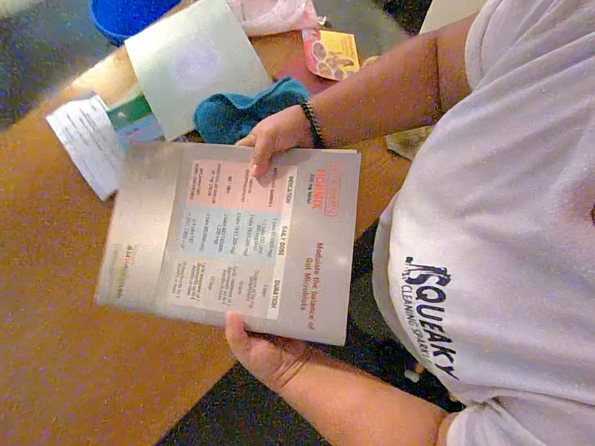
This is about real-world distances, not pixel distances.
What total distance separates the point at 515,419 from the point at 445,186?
17.2 cm

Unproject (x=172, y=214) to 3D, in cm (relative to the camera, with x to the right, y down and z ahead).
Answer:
(-15.3, -1.0, 35.8)

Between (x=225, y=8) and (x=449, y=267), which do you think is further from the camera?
(x=225, y=8)

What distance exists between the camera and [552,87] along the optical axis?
18.9 centimetres

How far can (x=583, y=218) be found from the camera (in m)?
0.17

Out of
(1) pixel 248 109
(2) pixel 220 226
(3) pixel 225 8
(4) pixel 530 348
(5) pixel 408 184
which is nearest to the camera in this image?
(4) pixel 530 348

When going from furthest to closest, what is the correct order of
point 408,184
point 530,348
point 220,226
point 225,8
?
point 225,8
point 220,226
point 408,184
point 530,348

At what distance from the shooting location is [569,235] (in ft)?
0.55

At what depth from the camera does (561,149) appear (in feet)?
0.59

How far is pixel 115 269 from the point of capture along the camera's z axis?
36.1 cm

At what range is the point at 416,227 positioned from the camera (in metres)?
0.28

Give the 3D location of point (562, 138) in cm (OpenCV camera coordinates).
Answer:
(16.2, -5.2, 18.0)

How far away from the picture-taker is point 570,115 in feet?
0.58

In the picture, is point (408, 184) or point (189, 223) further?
point (189, 223)

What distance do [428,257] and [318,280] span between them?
113 mm

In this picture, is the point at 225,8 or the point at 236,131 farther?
the point at 225,8

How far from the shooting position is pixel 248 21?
1.847 feet

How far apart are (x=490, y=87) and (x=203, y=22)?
0.53m

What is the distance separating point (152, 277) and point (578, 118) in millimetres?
403

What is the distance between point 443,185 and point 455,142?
3.8 centimetres

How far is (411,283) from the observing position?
0.26 meters

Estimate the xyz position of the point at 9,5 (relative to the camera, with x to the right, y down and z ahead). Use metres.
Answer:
(-1.226, -0.926, 1.251)

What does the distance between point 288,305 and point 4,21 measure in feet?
5.96
